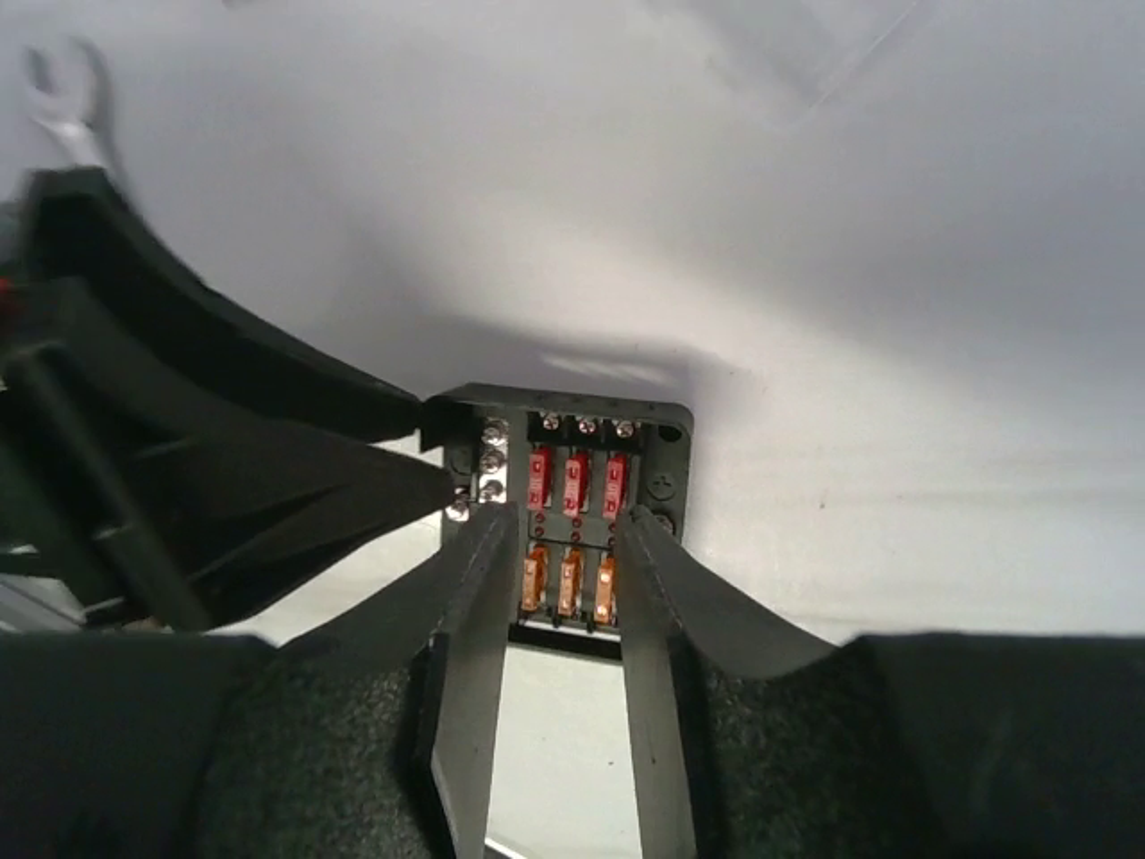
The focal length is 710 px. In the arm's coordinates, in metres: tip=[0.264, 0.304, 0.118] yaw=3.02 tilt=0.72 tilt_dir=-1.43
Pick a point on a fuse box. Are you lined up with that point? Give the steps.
Fuse box: at (578, 457)
Spot straight below the gripper: (616, 444)
Gap right in the picture ≈ -0.013 m
Gap up in the picture ≈ -0.005 m
Picture right, in the arm's axes = (cos(yaw), sin(yaw)) = (cos(3.02), sin(3.02)) = (-0.993, 0.121)
Picture up, in the arm's axes = (-sin(yaw), cos(yaw)) = (-0.121, -0.993)
Move = gap right · picture right + gap up · picture up = -0.013 · (-0.993, 0.121) + (-0.005) · (-0.121, -0.993) = (0.014, 0.003) m
New position = tip + move = (0.264, 0.304) + (0.014, 0.003) = (0.278, 0.307) m
Length of the move = √(0.014² + 0.003²) = 0.014 m
Lined up (within 0.02 m)? 0.014 < 0.02, so yes
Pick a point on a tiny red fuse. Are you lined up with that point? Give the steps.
Tiny red fuse: at (542, 457)
Spot straight below the gripper: (616, 444)
Gap right in the picture ≈ -0.024 m
Gap up in the picture ≈ -0.004 m
Picture right, in the arm's axes = (cos(yaw), sin(yaw)) = (cos(3.02), sin(3.02)) = (-0.993, 0.121)
Picture up, in the arm's axes = (-sin(yaw), cos(yaw)) = (-0.121, -0.993)
Move = gap right · picture right + gap up · picture up = -0.024 · (-0.993, 0.121) + (-0.004) · (-0.121, -0.993) = (0.024, 0.001) m
New position = tip + move = (0.264, 0.304) + (0.024, 0.001) = (0.288, 0.305) m
Length of the move = √(0.024² + 0.001²) = 0.024 m
Lined up (within 0.02 m)? 0.024 ≥ 0.02, so no
